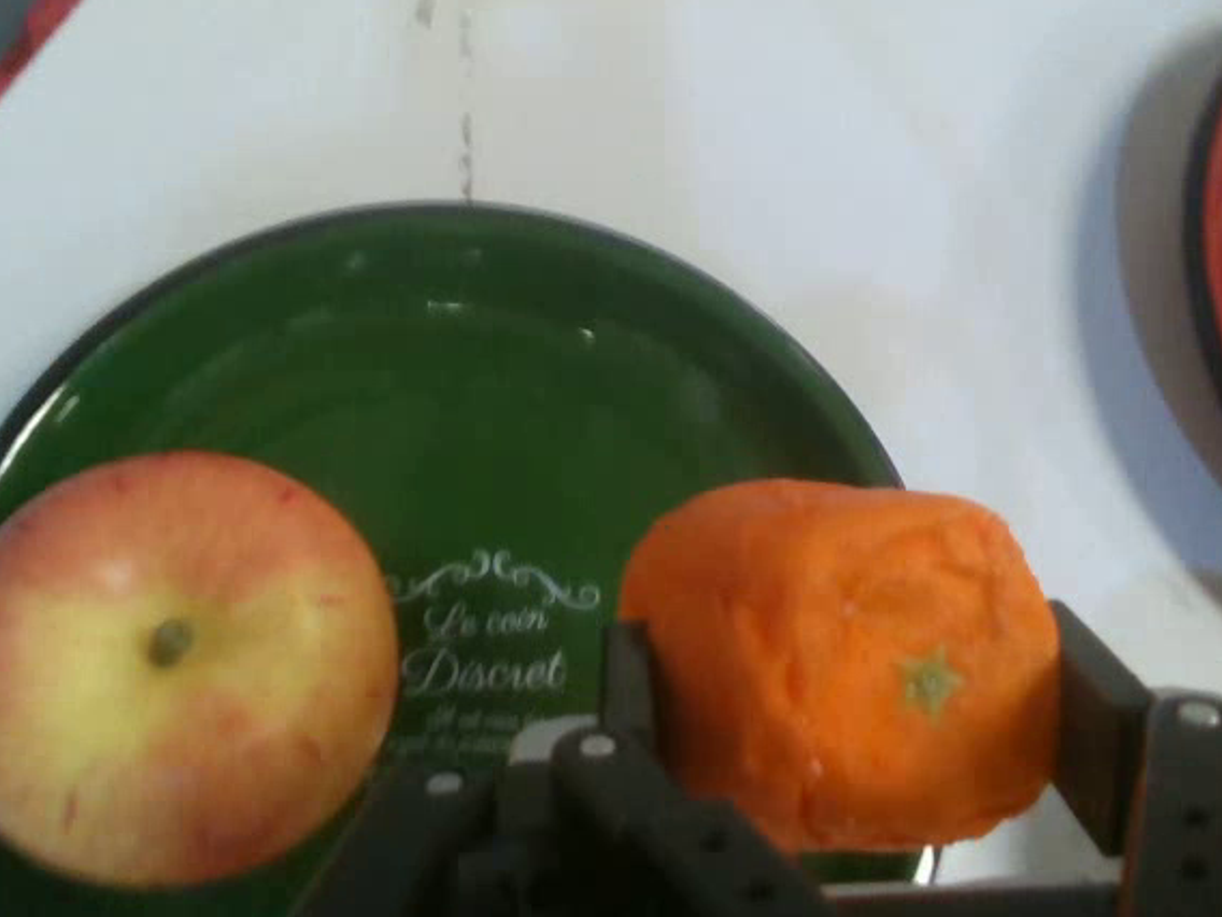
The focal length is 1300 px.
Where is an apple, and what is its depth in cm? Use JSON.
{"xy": [168, 659], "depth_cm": 23.2}
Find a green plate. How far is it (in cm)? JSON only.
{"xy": [502, 382], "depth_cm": 32.8}
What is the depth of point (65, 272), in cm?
31.7
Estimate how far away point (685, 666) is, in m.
0.167
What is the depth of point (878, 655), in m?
0.157
